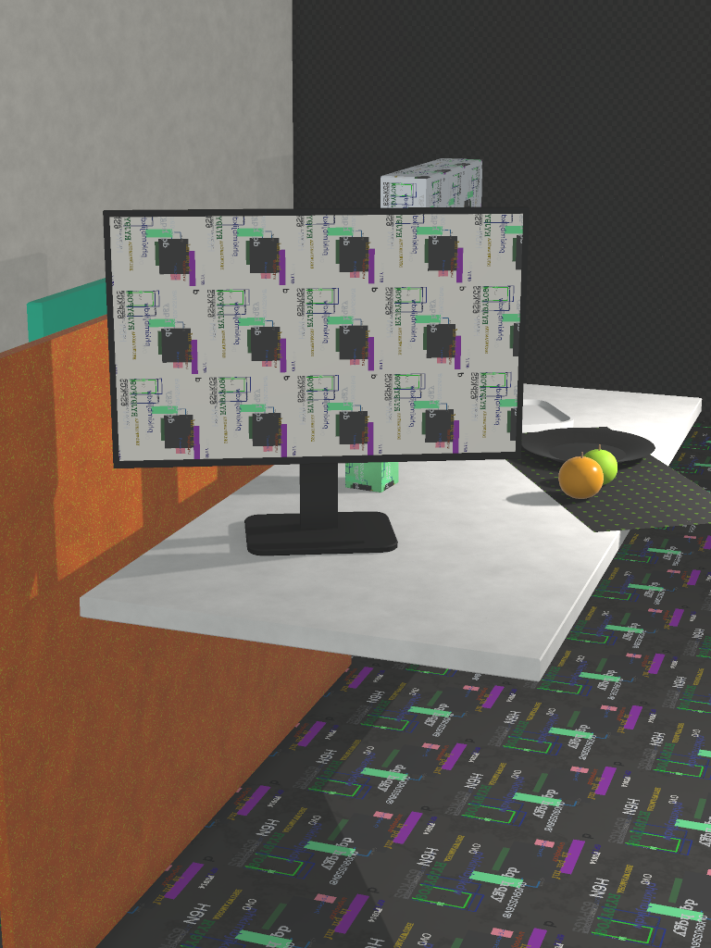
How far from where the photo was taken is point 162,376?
2.270 meters

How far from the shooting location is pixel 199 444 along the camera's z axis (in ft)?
7.559

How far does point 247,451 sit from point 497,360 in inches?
15.28

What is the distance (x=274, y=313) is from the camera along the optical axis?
7.417ft

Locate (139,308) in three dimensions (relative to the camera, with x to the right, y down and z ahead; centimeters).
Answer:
(-30.6, -23.4, 224.0)

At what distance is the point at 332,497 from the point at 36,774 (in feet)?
1.948

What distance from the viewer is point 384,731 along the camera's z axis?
3325 millimetres

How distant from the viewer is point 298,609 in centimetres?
207.5

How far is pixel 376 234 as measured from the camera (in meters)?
2.243

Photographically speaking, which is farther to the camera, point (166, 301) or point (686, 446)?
point (686, 446)

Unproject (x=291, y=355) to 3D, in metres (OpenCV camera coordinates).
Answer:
(-0.093, -0.171, 2.280)

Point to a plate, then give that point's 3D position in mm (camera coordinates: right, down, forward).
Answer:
[586,441], at (418, -59, 2868)

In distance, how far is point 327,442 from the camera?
7.619 feet

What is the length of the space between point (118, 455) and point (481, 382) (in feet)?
1.773

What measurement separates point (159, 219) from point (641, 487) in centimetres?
92.6

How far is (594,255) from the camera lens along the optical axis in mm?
5879

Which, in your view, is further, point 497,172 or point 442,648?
point 497,172

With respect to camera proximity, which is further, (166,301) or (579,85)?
(579,85)
